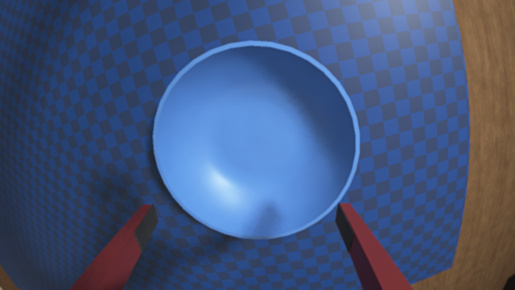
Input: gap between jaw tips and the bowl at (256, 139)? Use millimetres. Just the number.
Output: 78
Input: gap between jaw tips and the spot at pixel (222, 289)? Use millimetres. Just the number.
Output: 190
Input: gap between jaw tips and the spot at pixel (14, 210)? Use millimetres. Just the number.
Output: 441
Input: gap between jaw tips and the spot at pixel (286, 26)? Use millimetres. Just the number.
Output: 137
